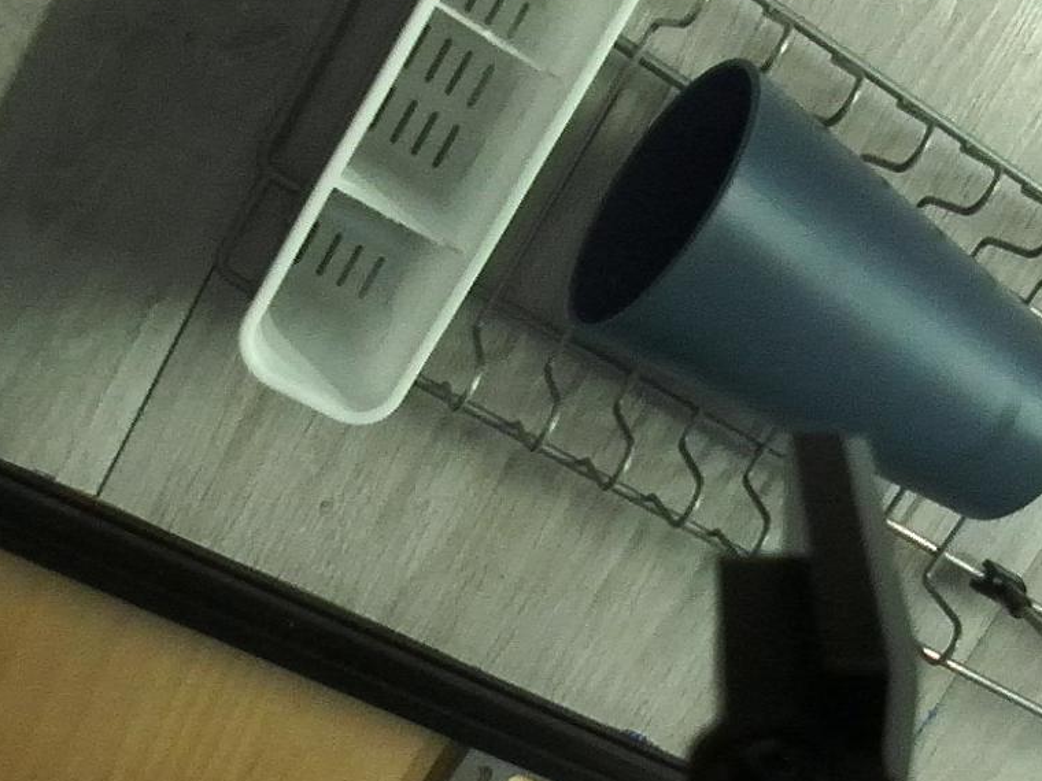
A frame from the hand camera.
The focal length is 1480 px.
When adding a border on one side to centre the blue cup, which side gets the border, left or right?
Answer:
Right
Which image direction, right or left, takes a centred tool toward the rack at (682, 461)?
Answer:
Right
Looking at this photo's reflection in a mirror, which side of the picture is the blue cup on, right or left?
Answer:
Left
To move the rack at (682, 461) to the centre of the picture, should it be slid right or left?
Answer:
Left
